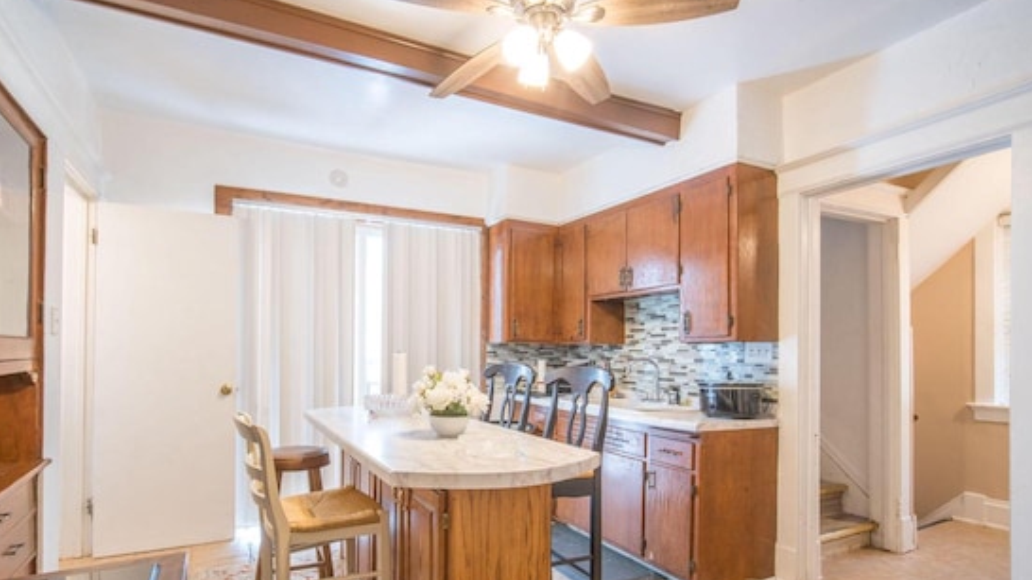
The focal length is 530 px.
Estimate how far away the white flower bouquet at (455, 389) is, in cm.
200.8
